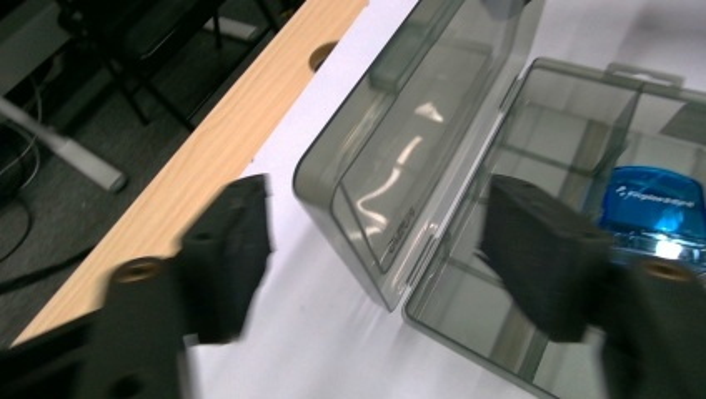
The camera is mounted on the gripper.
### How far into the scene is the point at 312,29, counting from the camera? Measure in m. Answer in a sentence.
Measured from the camera, the point at 312,29 is 0.41 meters away.

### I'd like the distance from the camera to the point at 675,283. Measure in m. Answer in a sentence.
Along the camera's viewing axis, the point at 675,283 is 0.06 meters out.

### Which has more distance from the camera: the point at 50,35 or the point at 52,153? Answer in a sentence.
Comparing how far the point at 52,153 and the point at 50,35 are from the camera, the farther is the point at 52,153.

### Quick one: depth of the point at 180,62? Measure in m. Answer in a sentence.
The distance from the camera to the point at 180,62 is 1.47 meters.

